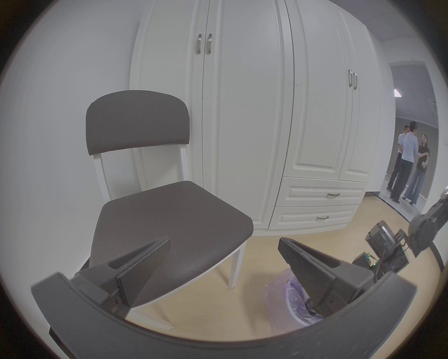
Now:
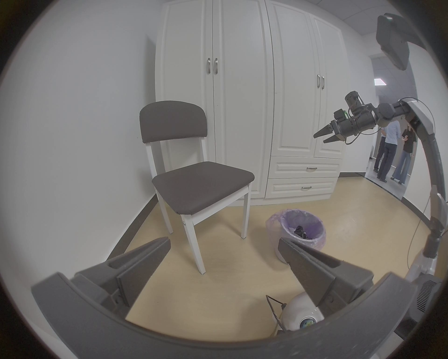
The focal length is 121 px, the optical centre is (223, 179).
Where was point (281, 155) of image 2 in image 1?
[298, 176]
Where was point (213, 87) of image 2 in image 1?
[203, 72]
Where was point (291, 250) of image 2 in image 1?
on the gripper
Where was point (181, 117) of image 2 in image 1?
[147, 114]
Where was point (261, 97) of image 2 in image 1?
[275, 89]
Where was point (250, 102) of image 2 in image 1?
[258, 95]
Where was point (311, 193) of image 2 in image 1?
[326, 224]
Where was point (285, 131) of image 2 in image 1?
[305, 141]
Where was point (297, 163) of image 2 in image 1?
[317, 187]
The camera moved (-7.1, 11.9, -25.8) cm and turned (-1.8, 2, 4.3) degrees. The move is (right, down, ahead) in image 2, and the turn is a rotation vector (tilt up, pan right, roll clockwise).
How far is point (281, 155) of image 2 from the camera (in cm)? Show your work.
In image 1: (298, 176)
Lens distortion: too large to triangulate
Depth ≈ 83.9 cm
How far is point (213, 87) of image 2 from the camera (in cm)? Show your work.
In image 1: (203, 72)
Lens distortion: too large to triangulate
Depth ≈ 64.9 cm
